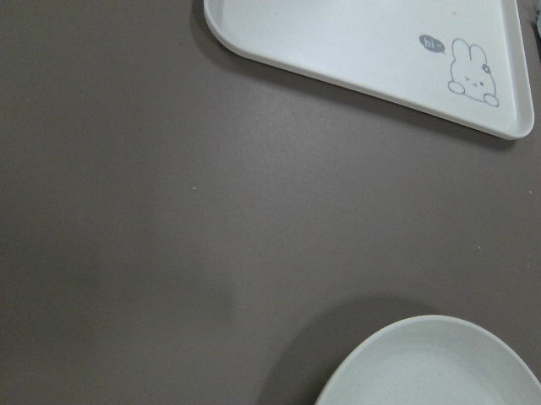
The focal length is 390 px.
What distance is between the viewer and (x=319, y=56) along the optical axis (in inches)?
12.00

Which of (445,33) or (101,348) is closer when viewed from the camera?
(101,348)

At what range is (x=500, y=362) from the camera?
0.862ft

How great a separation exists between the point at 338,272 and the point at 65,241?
16.4 cm

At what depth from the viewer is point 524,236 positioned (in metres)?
0.333

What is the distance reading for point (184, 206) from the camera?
23.5 centimetres

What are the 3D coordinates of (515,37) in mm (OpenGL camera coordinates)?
(252, 173, -403)

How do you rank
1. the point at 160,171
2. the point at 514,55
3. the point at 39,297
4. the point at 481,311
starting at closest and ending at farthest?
the point at 39,297
the point at 160,171
the point at 481,311
the point at 514,55

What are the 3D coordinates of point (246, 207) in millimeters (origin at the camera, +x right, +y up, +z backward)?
(-16, -2, -249)

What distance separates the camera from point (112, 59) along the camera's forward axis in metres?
0.244

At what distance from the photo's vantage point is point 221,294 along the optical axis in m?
0.228

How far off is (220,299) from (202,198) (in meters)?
0.062

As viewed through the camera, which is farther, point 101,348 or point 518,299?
point 518,299

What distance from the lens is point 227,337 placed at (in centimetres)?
22.3

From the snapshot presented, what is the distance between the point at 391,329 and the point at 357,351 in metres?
0.028

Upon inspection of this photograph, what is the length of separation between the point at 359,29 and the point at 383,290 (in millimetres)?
215

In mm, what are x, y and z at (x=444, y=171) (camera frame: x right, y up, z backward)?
(141, 27, -320)

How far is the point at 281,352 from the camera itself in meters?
0.232

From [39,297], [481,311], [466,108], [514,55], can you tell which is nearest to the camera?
[39,297]

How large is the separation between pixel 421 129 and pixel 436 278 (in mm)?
121

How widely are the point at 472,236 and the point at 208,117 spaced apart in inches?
8.79

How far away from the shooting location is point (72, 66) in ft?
0.768

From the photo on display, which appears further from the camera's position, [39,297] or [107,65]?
[107,65]
